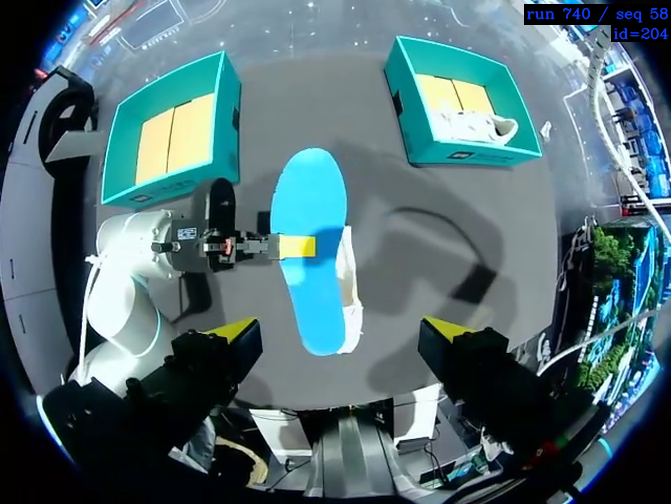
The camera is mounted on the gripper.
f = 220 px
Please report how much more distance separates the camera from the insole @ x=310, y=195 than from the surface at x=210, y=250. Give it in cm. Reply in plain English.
Just about 6.3 cm.
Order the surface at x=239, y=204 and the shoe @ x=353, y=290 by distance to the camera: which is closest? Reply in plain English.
It looks like the shoe @ x=353, y=290 is nearer.
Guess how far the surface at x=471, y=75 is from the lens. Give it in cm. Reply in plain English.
Around 44.6 cm.
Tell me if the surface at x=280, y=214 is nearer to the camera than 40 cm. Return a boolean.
true
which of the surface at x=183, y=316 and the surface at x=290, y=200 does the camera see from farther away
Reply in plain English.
The surface at x=183, y=316 is farther.
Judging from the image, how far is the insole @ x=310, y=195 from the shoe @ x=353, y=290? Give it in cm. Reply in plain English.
My estimate is 19.7 cm.
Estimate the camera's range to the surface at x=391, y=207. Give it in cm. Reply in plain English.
I'd estimate 48.6 cm.
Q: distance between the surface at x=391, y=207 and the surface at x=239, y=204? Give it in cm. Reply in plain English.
I'd say 34.3 cm.
